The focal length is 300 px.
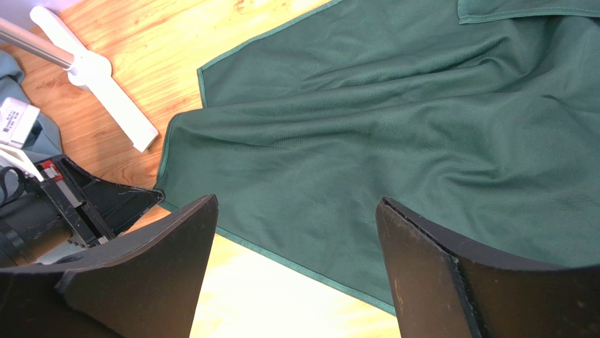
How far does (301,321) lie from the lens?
1.014 feet

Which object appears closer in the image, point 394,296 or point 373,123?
point 394,296

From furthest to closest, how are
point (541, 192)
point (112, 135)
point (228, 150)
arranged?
point (112, 135) → point (228, 150) → point (541, 192)

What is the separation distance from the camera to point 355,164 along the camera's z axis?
1.045ft

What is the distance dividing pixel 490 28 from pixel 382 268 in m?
0.26

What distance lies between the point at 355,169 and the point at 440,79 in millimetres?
125

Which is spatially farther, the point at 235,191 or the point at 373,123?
the point at 235,191

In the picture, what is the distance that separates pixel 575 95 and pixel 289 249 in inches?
12.02

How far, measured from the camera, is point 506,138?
0.28 metres

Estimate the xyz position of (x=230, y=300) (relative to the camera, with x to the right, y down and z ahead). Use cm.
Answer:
(-7.3, 14.8, 33.7)

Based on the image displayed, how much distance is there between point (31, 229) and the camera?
10.29 inches

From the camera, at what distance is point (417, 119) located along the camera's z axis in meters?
0.31

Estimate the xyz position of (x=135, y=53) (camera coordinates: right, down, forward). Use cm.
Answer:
(-24.4, -17.4, 45.4)

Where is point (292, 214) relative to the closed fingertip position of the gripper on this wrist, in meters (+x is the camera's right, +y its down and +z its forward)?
(-0.003, 0.034, 0.183)

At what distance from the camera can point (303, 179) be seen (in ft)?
1.10

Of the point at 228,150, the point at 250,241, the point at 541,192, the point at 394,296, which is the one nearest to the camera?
the point at 394,296

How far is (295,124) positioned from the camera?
345mm

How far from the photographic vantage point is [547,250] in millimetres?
255

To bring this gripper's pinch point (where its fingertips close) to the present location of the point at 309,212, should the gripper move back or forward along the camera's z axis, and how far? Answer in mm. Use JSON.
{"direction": "forward", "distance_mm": 177}

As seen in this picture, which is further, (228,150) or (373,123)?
(228,150)

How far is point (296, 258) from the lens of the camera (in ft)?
1.06

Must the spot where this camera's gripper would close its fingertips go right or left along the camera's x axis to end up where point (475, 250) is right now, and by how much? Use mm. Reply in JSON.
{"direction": "right", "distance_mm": 47}

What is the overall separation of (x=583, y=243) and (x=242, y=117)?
0.35 m

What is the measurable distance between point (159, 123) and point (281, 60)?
19.0cm

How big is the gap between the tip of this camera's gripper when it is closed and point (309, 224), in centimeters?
18.1

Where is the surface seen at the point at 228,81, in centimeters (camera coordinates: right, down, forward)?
(-8.7, -11.2, 39.0)

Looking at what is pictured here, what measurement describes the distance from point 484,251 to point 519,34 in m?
0.31
